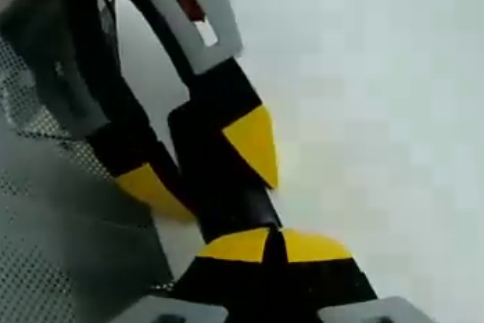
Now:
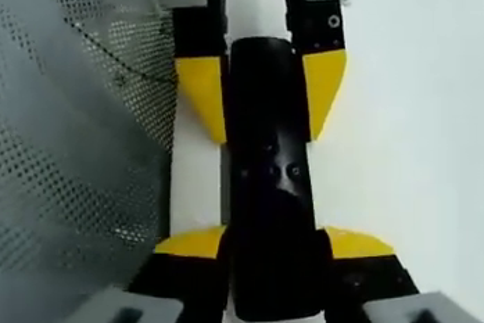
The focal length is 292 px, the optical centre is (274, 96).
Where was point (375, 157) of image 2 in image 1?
[347, 180]
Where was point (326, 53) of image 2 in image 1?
[244, 118]
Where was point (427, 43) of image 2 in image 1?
[370, 22]
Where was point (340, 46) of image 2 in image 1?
[256, 103]
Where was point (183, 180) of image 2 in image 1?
[178, 264]
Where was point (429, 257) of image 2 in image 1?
[436, 259]
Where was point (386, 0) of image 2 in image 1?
out of view
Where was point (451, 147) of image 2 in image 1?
[429, 134]
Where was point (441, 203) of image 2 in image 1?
[434, 200]
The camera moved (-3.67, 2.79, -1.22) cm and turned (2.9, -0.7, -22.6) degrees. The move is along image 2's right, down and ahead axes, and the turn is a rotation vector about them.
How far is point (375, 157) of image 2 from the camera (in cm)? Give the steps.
In image 1: (347, 180)
Lens distortion: too large to triangulate
Estimated depth ≈ 15.1 cm
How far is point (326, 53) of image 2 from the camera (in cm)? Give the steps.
In image 1: (244, 118)
Lens distortion: small
Corrected for the turn = (244, 118) rotated by (-2.9, 0.7, 22.6) degrees = (238, 120)
Shift in x = 238 - 326 = -88 px
Pixels from centre = 238 - 274 = -36 px
Depth = (focal length × move right - pixels from centre × move ahead) / shift = (292 × (-3.67) - (-36) × (-1.22)) / (-88) = (-1071.64 - 43.92) / (-88) = -1115.56 / (-88) = 12.7 cm
